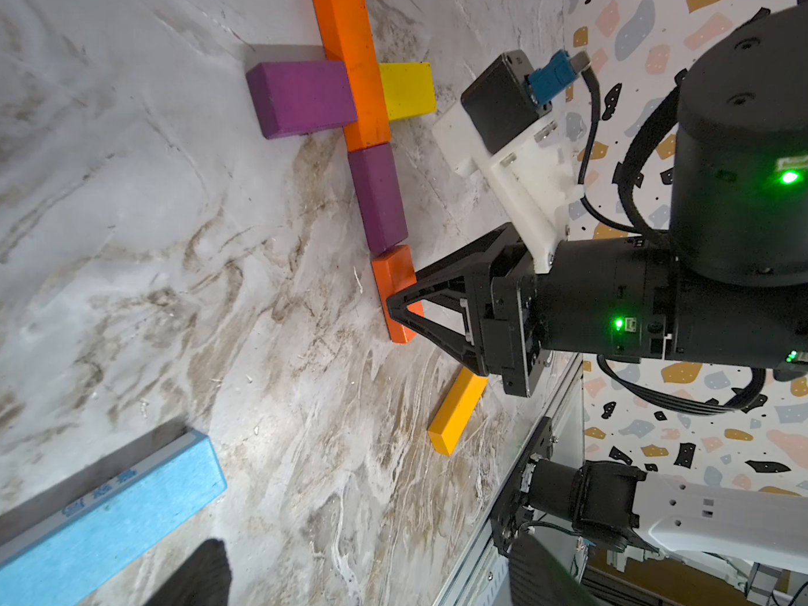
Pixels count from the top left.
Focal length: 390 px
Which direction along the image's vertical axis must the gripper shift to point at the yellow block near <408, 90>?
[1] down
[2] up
[2]
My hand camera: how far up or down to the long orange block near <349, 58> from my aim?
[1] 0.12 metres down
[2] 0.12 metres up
[2]
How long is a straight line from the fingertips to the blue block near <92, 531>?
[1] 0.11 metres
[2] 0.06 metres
[1]
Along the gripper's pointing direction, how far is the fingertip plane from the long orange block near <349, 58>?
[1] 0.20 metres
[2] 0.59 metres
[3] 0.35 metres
[1]
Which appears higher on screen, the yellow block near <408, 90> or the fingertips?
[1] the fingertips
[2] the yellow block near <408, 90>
[2]
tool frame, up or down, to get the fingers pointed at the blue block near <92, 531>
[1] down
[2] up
[1]
